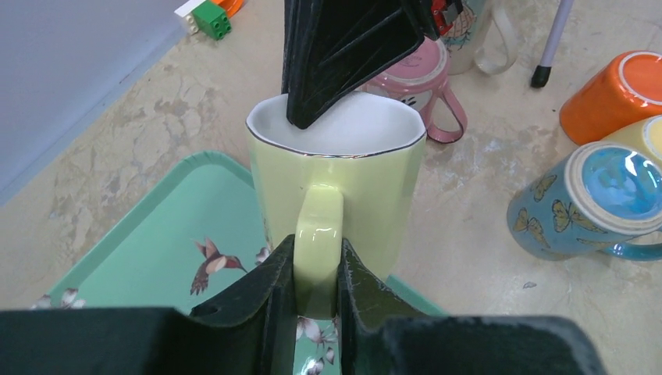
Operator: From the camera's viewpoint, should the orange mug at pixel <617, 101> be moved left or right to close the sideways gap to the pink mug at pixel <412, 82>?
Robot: Left
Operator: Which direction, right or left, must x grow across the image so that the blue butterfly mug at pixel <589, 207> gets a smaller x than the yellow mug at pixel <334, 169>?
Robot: Left
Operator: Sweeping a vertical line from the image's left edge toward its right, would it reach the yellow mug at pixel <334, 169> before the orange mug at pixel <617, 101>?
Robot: Yes
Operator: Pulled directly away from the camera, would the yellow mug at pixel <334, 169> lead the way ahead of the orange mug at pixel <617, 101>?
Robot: No
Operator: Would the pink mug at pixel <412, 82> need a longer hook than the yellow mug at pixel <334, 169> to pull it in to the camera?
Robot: Yes
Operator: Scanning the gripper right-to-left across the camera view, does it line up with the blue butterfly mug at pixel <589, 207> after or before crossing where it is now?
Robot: Before
